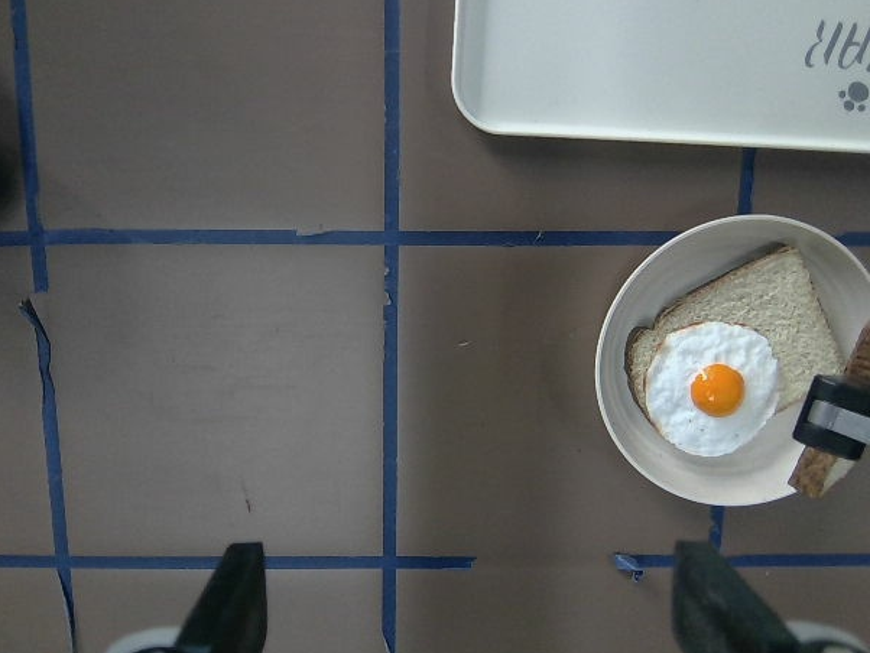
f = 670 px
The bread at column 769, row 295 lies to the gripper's right.
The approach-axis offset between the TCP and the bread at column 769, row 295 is 29.4 cm.
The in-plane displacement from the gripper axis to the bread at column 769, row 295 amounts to 22.4 cm right and 4.1 cm up.
